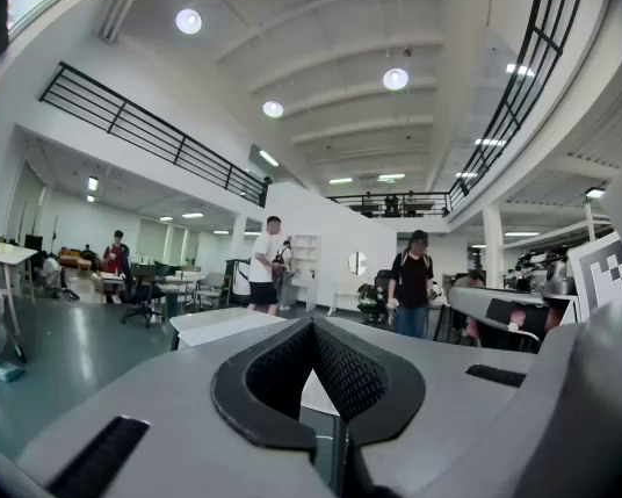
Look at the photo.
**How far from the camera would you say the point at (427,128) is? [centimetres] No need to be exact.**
464 cm

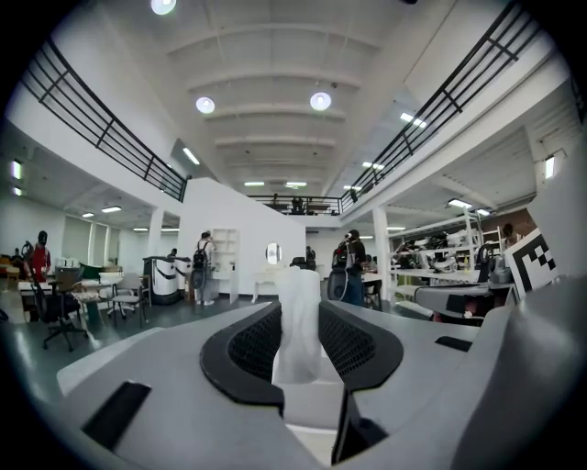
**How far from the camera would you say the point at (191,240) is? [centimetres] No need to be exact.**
346 cm

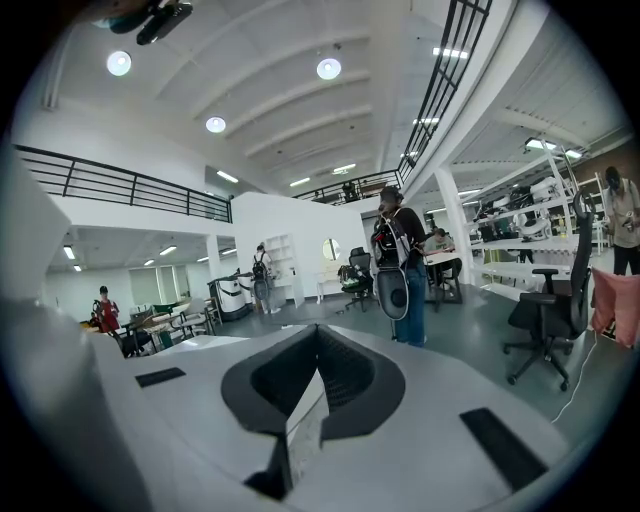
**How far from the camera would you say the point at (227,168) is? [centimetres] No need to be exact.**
458 cm

